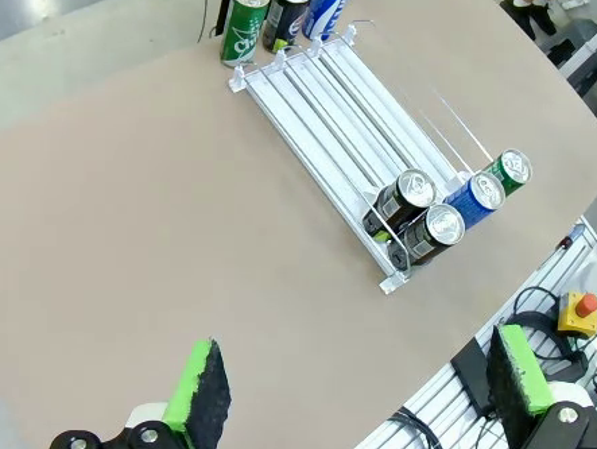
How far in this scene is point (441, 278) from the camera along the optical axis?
0.671m

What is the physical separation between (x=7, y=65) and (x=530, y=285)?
6.030 ft

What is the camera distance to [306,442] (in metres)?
0.536

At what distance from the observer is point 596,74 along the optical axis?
204.9 centimetres

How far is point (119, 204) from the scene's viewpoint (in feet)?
1.916

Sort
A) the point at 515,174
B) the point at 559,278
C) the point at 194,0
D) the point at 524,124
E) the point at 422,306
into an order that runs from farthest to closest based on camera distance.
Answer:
the point at 194,0, the point at 559,278, the point at 524,124, the point at 422,306, the point at 515,174

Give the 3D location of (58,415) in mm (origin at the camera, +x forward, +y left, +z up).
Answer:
(472, 269, -214)

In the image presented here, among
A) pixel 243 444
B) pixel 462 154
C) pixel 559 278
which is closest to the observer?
pixel 243 444

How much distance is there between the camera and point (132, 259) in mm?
564

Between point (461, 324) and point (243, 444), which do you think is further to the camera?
point (461, 324)

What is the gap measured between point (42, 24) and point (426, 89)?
63.54 inches

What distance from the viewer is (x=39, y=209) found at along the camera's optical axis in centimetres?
55.2

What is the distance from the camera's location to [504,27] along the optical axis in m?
0.969

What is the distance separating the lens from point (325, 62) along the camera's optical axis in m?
0.757

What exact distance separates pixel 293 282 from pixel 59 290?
286mm

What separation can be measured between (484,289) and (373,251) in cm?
18.7

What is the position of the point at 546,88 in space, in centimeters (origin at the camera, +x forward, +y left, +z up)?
(92.3, -52.9, 29.0)

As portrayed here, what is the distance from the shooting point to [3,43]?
1.571m

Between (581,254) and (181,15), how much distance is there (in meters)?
1.713

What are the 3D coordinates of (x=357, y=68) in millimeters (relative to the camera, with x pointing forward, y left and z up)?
(772, -97, 257)

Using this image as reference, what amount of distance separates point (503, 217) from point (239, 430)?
521 millimetres

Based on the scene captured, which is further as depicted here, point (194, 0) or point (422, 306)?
point (194, 0)

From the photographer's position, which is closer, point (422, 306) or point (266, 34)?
point (422, 306)
